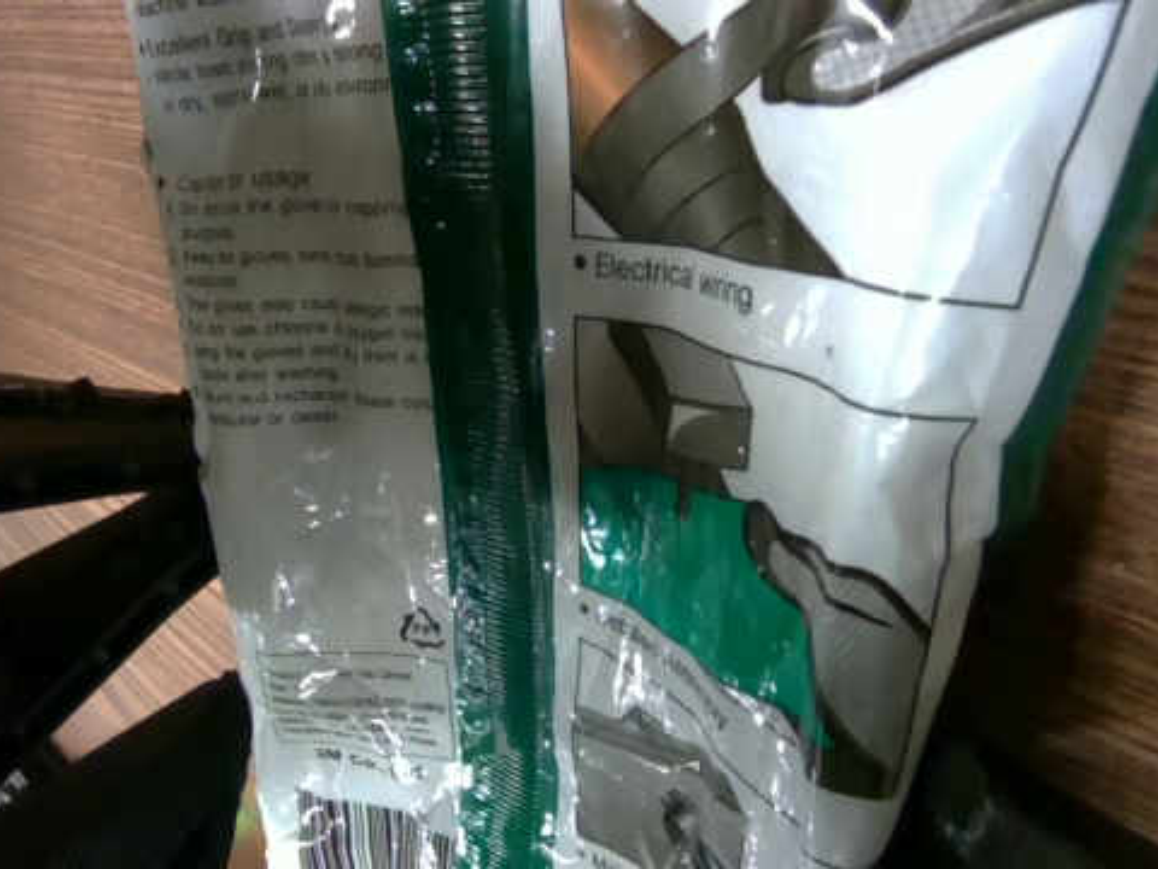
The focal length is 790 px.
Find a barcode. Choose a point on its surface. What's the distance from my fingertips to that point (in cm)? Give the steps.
Where the fingertips would meet: pixel (555, 720), depth ≈ 9.5 cm
Barcode: pixel (336, 831), depth ≈ 14.2 cm
Ahead = object depth − fingertip depth = 14.2 − 9.5 = 4.7 cm
Right of the fingertips ≈ -4.0 cm
Down from the fingertips ≈ 3.8 cm
Total distance = √(ahead² + right² + down²) = √(4.7² + (-4.0)² + 3.8²) = 7.2 cm
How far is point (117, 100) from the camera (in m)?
0.158
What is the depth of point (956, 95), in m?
0.060
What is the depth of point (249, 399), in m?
0.124
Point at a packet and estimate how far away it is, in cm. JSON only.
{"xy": [647, 266], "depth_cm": 8.3}
